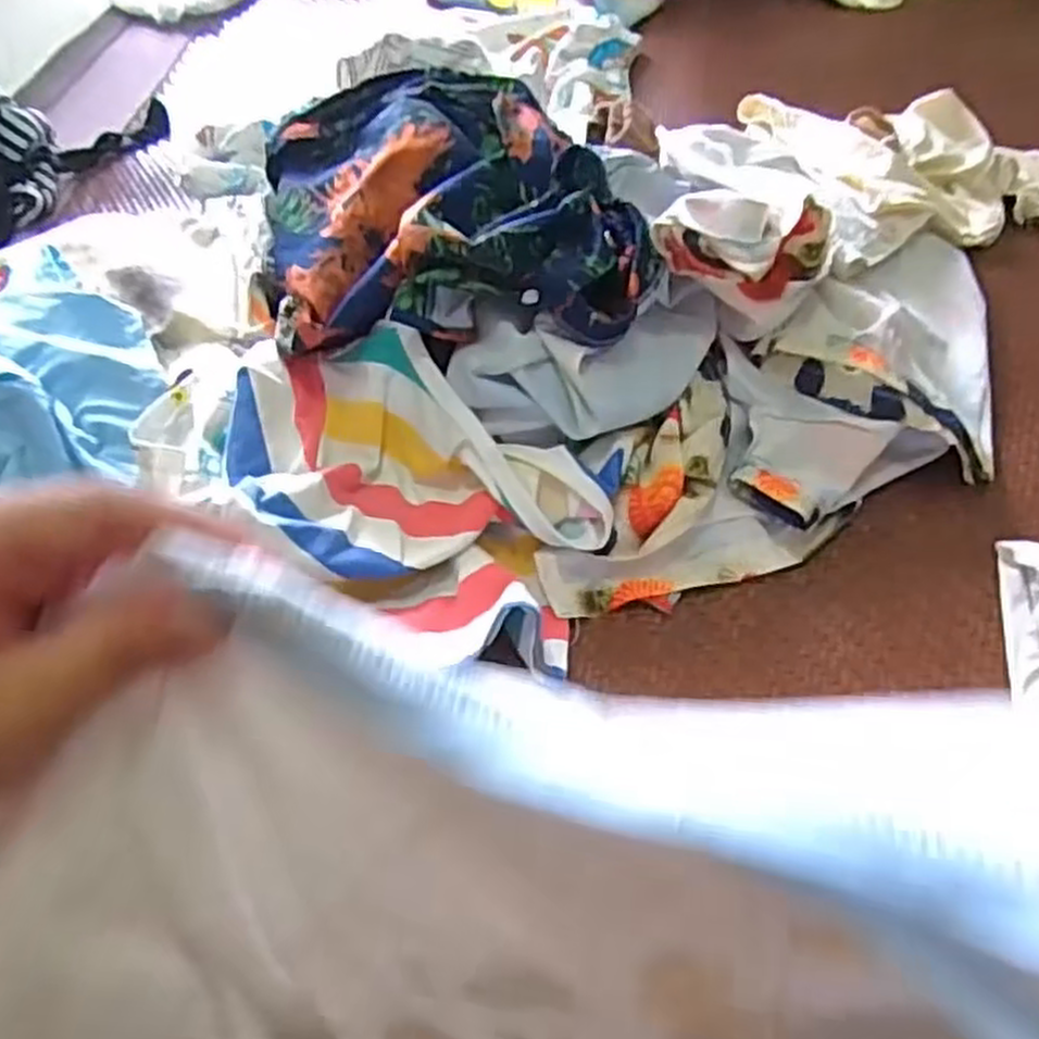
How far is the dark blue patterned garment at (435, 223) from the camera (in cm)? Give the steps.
Edges: (268, 255), (660, 255)
True size ≈ 25.4 cm
Apparent size = 660 - 268 = 392 px
Focal length ≈ 870 px
Depth = focal length * true size / apparent size = 870 * 25.4 / 392 = 56.4 cm
